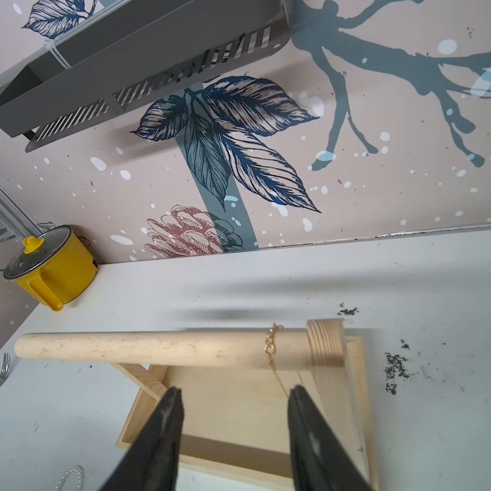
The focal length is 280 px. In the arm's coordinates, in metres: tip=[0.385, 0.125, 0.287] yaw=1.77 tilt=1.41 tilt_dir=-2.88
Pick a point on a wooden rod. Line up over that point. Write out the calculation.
Wooden rod: pixel (177, 348)
Going straight down, the gripper lands: below the image
Error right in the image ≈ -0.045 m
Error up in the image ≈ 0.046 m
Image right, in the arm's axes = (cos(yaw), sin(yaw)) = (cos(1.77), sin(1.77)) = (-0.198, 0.980)
Image up, in the arm's axes = (-sin(yaw), cos(yaw)) = (-0.980, -0.198)
Move = error right × image right + error up × image up = -0.045 × (-0.198, 0.980) + 0.046 × (-0.980, -0.198) = (-0.036, -0.053) m
New position = tip + move = (0.385, 0.125) + (-0.036, -0.053) = (0.349, 0.072) m
Length of the move = √((-0.036)² + (-0.053)²) = 0.064 m
Lined up before moving (within 0.02 m)? 0.064 ≥ 0.02, so no
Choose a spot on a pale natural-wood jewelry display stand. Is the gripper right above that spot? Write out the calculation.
Pale natural-wood jewelry display stand: pixel (216, 363)
Going straight down, the gripper lands: below the image
Error right in the image ≈ -0.022 m
Error up in the image ≈ 0.036 m
Image right, in the arm's axes = (cos(yaw), sin(yaw)) = (cos(1.77), sin(1.77)) = (-0.198, 0.980)
Image up, in the arm's axes = (-sin(yaw), cos(yaw)) = (-0.980, -0.198)
Move = error right × image right + error up × image up = -0.022 × (-0.198, 0.980) + 0.036 × (-0.980, -0.198) = (-0.031, -0.029) m
New position = tip + move = (0.385, 0.125) + (-0.031, -0.029) = (0.354, 0.096) m
Length of the move = √((-0.031)² + (-0.029)²) = 0.042 m
Lined up (within 0.02 m)? 0.042 ≥ 0.02, so no
